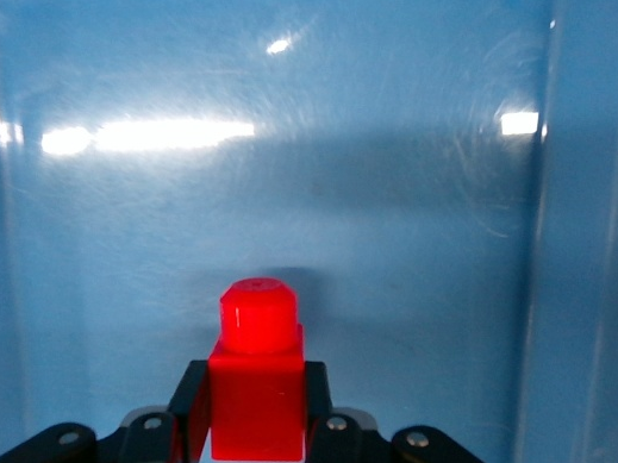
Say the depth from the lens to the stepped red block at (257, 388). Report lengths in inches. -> 5.7 in.
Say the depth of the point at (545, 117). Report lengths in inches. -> 7.0 in.
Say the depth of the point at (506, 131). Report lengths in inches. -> 7.0 in.
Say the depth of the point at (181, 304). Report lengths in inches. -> 7.4 in.
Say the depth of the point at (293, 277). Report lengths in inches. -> 7.3 in.
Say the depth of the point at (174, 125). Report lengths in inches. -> 6.9 in.
